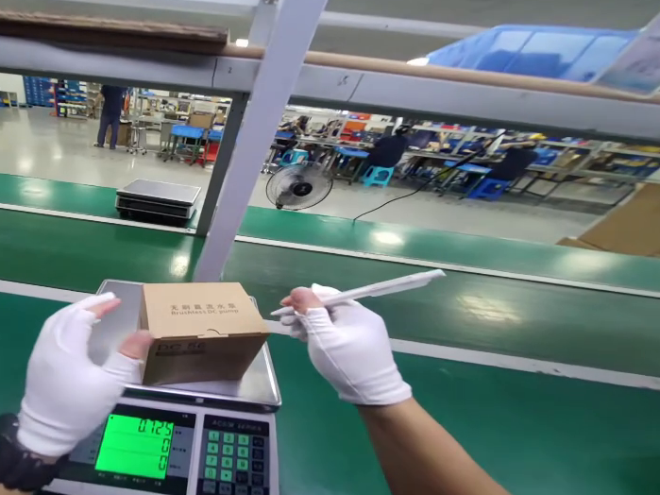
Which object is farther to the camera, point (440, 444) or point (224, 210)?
point (224, 210)

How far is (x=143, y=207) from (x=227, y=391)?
0.75 m

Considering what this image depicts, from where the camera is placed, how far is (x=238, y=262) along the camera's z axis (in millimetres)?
870

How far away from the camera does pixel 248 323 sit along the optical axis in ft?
1.02

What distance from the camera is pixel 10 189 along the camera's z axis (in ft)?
11.37

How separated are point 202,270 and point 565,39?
553 millimetres

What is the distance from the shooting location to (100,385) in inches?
7.05

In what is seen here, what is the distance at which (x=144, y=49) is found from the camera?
275 mm

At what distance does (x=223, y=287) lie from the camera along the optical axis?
0.35m

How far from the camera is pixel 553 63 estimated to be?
48.8 centimetres

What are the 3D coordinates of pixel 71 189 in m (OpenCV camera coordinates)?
(-5.361, -1.714, 4.915)

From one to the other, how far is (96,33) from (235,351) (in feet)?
1.62

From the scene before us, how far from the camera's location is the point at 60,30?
0.23 m

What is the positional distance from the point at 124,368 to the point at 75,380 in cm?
3.8

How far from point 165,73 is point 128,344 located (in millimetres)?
399

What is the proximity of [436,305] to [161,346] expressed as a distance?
0.84m

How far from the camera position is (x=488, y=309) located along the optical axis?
1.10 meters

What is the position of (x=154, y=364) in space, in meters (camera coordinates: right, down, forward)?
(-0.165, 0.165, 0.273)

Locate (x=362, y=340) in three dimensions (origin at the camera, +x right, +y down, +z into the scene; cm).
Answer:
(2.1, 9.8, 28.7)
